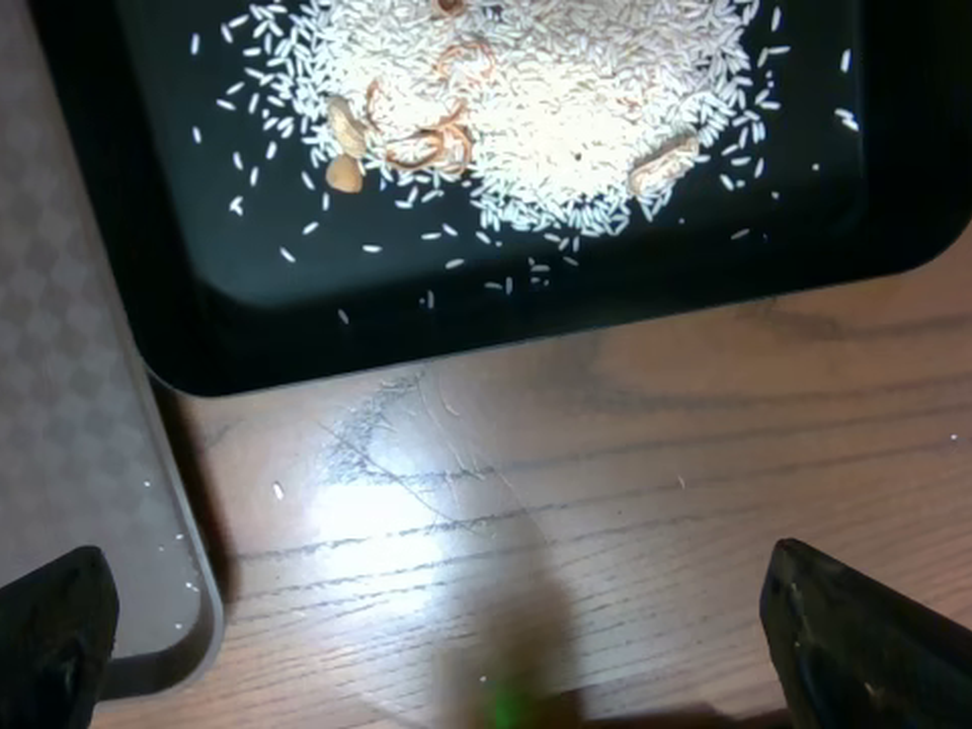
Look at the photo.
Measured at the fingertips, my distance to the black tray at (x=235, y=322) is 187 mm.
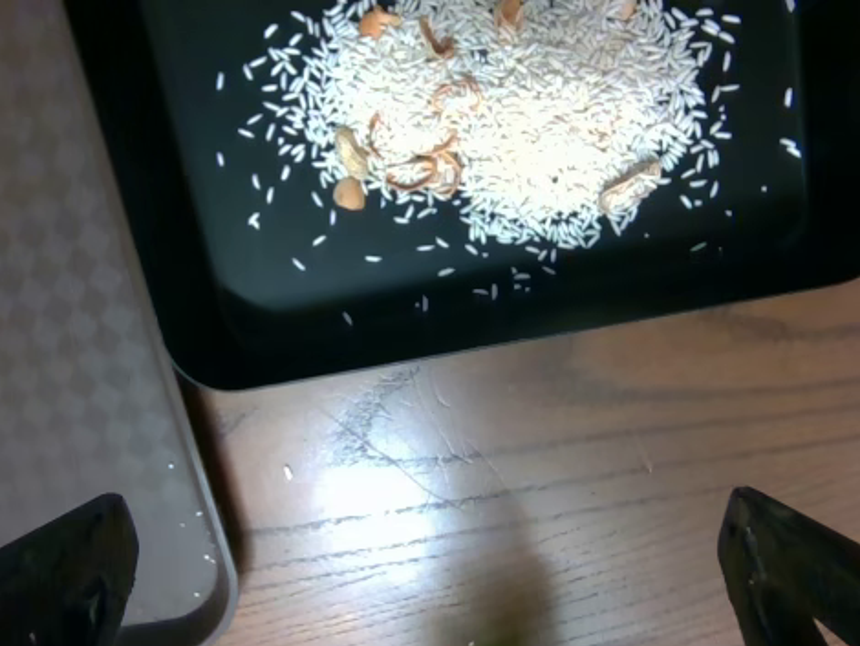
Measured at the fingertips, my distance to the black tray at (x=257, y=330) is 186 mm.
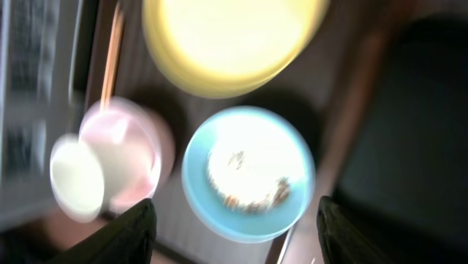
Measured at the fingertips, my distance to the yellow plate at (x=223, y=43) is 201 mm.
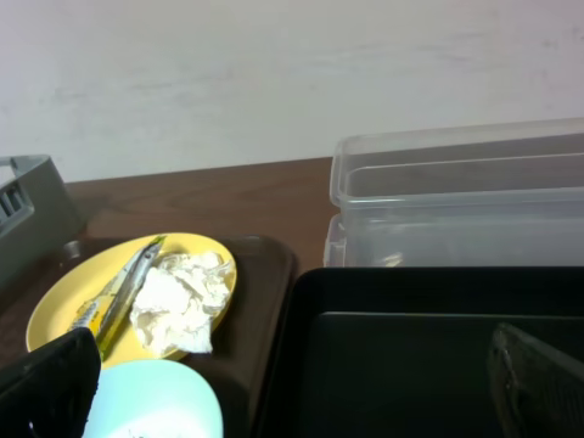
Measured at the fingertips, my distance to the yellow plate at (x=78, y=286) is 365 mm.
